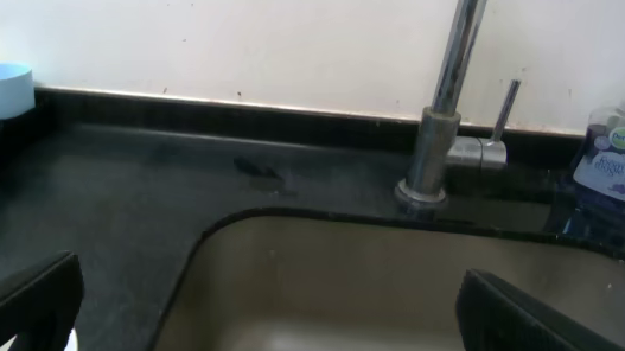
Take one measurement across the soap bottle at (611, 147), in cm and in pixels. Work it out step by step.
Physical span ≈ 11.4 cm
Edges: (611, 107), (611, 212)
Span in the image = 212 - 107 = 105 px
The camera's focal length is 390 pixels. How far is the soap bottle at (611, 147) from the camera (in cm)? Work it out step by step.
Depth = focal length * physical span / span in the image = 390 * 11.4 / 105 = 42.3 cm
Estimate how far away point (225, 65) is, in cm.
49.8
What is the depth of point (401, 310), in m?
0.38
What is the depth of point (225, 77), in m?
0.50
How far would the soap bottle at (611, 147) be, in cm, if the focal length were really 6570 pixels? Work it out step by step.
Depth = focal length * physical span / span in the image = 6570 * 11.4 / 105 = 713.3 cm
